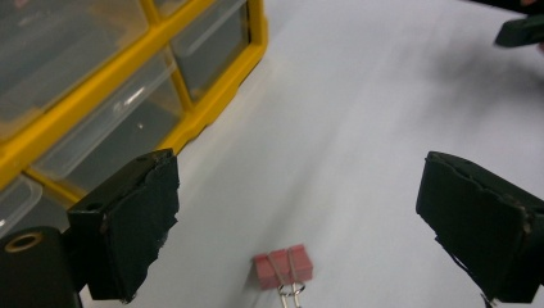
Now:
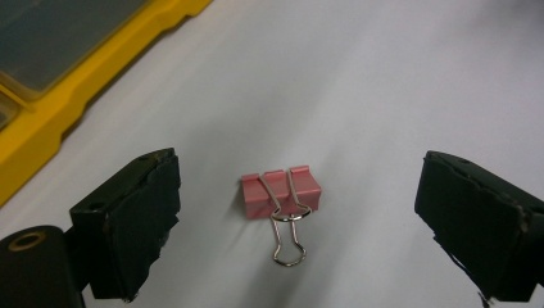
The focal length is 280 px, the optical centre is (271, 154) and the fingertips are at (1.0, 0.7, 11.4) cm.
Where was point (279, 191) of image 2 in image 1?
[282, 268]
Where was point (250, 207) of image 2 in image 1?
[262, 281]
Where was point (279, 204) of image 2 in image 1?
[282, 279]
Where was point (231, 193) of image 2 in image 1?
[246, 269]
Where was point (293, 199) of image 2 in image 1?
[292, 275]
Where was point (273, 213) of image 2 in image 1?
[279, 288]
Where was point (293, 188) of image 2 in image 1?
[292, 264]
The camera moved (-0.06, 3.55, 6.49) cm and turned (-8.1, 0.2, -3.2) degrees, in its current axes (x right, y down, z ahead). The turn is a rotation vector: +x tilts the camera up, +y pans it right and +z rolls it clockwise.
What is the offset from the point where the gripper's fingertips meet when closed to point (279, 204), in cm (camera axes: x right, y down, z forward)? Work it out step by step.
Same point in image 1: (282, 279)
Lens distortion: small
Corrected for the turn = (282, 279) rotated by (8.1, -0.2, 3.2) degrees = (275, 234)
Parallax in y = 234 - 204 = 30 px
Pixels from centre = 234 - 154 = 80 px
Depth = (focal length × move down - pixels from centre × move ahead) / parallax = (280 × 3.55 - 80 × 6.49) / 30 = (994 - 519.2) / 30 = 474.8 / 30 = 15.8 cm
Right of the camera = (x - centre x) × depth / focal length = (279 - 271) × 15.8 / 280 = 0.5 cm
Down from the camera = (y - centre y) × depth / focal length = (204 - 154) × 15.8 / 280 = 2.8 cm
Offset = (right, down, depth) - fingertips = (0.5, 2.8, 15.8) - (1.0, 0.7, 11.4) = (-0.5, 2.1, 4.4) cm
Between the fingers? no
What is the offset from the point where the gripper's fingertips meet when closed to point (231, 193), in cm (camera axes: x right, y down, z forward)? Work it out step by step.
Same point in image 1: (246, 269)
Lens distortion: small
Corrected for the turn = (246, 269) rotated by (8.1, -0.2, 3.2) degrees = (241, 224)
Parallax in y = 224 - 193 = 31 px
Pixels from centre = 224 - 154 = 70 px
Depth = (focal length × move down - pixels from centre × move ahead) / parallax = (280 × 3.55 - 70 × 6.49) / 31 = (994 - 454.3) / 31 = 539.7 / 31 = 17.4 cm
Right of the camera = (x - centre x) × depth / focal length = (231 - 271) × 17.4 / 280 = -2.5 cm
Down from the camera = (y - centre y) × depth / focal length = (193 - 154) × 17.4 / 280 = 2.4 cm
Offset = (right, down, depth) - fingertips = (-2.5, 2.4, 17.4) - (1.0, 0.7, 11.4) = (-3.5, 1.7, 6.0) cm
Between the fingers? no
